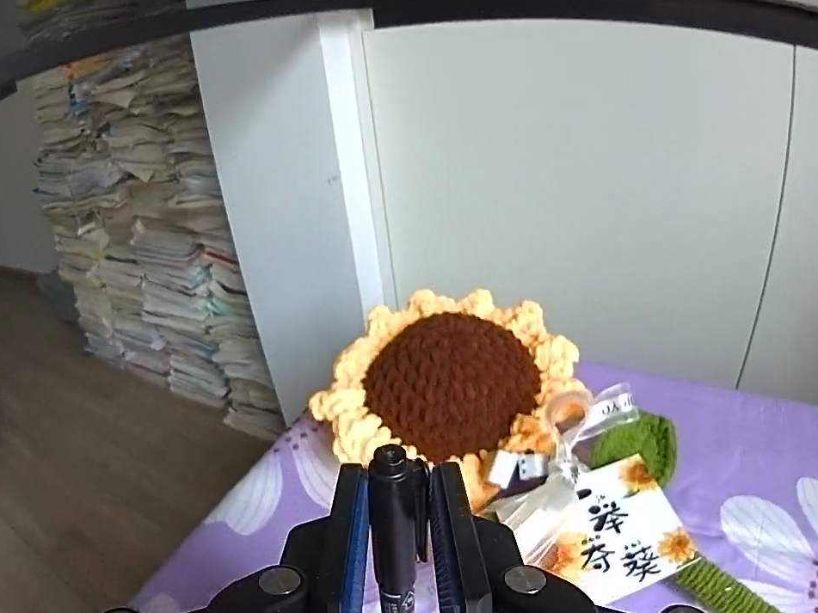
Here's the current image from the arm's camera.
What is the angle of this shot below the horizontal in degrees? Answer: Approx. 30°
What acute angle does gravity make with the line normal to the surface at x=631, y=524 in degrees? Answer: Approx. 8°
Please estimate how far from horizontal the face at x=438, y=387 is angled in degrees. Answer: Approx. 33°
